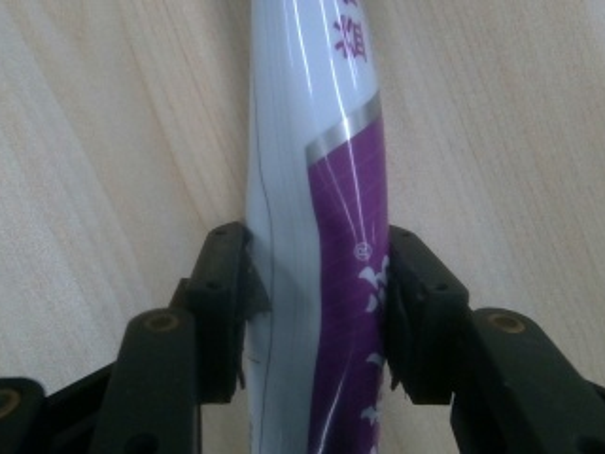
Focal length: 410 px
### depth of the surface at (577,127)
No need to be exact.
12 centimeters.

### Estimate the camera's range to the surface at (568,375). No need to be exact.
6 centimeters.

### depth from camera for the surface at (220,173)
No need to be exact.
11 centimeters.

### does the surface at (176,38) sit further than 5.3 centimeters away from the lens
Yes.

